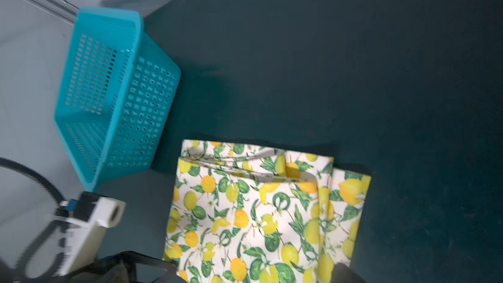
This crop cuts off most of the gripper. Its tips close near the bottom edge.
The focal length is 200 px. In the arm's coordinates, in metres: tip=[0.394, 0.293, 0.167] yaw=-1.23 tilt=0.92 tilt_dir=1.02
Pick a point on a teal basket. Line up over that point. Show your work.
Teal basket: pixel (103, 150)
Spot straight below the gripper: (312, 239)
Gap right in the image ≈ -0.263 m
Gap up in the image ≈ 0.106 m
Image right, in the arm's axes = (cos(yaw), sin(yaw)) = (cos(-1.23), sin(-1.23)) = (0.334, -0.942)
Image up, in the arm's axes = (-sin(yaw), cos(yaw)) = (0.942, 0.334)
Move = gap right × image right + gap up × image up = -0.263 × (0.334, -0.942) + 0.106 × (0.942, 0.334) = (0.012, 0.283) m
Goal = tip + move = (0.394, 0.293) + (0.012, 0.283) = (0.406, 0.576) m
Distance to move = √(0.012² + 0.283²) = 0.283 m
Lined up before the move (within 0.02 m)? 0.283 ≥ 0.02, so no
